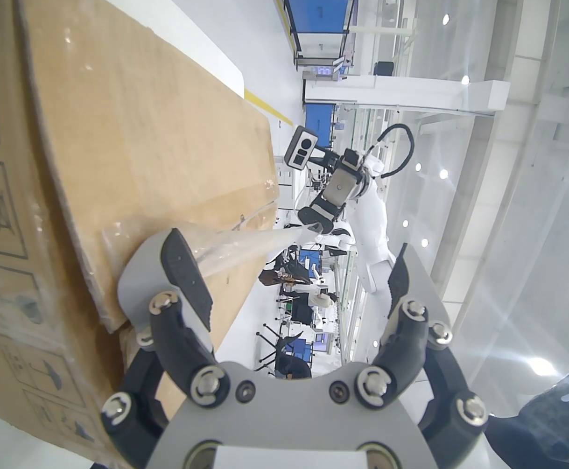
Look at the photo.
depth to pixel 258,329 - 3.864 m
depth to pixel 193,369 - 0.064 m
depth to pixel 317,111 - 5.814 m
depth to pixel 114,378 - 0.102 m
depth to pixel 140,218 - 0.103 m
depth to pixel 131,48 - 0.089 m
